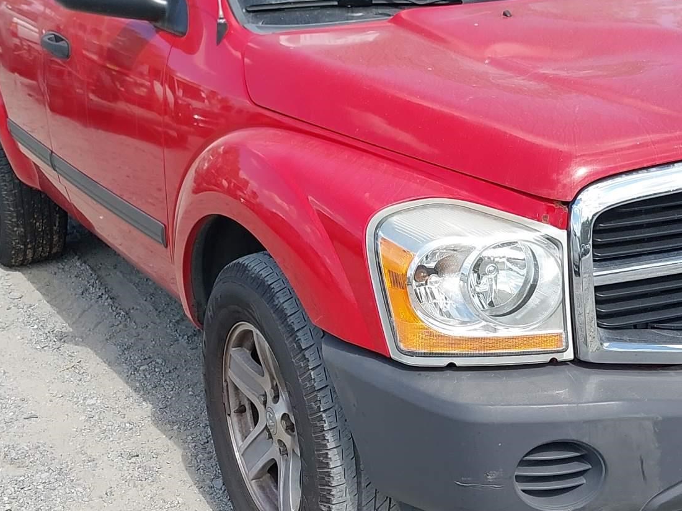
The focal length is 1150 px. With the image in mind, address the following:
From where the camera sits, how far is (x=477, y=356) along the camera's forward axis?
7.78 feet

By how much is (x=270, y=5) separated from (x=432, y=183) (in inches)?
37.8

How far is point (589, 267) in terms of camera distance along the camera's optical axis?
233 cm

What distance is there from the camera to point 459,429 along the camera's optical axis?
2.31 m

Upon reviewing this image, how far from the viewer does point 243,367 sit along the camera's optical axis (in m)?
3.09

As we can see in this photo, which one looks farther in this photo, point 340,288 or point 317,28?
point 317,28

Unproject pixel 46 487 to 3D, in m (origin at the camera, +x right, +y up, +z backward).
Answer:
(-0.91, -0.71, -3.72)

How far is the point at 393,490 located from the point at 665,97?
104cm

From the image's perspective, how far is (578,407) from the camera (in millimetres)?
2298

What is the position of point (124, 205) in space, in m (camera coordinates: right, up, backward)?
(-0.71, 0.17, -3.87)

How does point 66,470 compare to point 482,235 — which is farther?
point 66,470

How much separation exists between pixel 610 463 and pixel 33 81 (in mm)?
3033

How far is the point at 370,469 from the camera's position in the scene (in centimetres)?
253

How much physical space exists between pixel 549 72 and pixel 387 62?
397 millimetres

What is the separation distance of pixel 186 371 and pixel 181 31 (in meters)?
1.59

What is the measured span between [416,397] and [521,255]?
0.36 metres

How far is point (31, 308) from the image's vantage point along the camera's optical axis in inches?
208

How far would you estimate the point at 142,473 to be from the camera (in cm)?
374

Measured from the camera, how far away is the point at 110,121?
3807 mm

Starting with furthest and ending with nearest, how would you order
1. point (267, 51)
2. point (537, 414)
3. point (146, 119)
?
point (146, 119)
point (267, 51)
point (537, 414)

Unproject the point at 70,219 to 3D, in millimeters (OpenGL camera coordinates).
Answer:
(-1416, 196, -6188)

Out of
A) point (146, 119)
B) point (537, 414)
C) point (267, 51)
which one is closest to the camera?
point (537, 414)

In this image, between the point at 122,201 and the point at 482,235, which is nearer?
the point at 482,235
